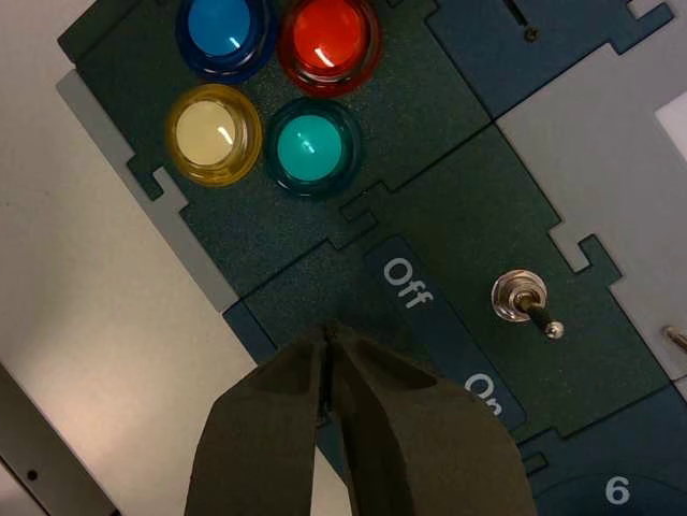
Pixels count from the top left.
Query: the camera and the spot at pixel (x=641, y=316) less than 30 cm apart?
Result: Yes
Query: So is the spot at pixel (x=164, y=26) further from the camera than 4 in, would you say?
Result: Yes
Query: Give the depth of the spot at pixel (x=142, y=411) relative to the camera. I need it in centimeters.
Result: Somewhere near 26.4 cm.
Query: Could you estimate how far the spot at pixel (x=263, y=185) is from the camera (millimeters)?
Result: 152 mm.
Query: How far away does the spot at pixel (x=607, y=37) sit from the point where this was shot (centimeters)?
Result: Its depth is about 14.1 cm.
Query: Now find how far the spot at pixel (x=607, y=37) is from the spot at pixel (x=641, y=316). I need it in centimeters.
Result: Somewhere around 8.5 cm.
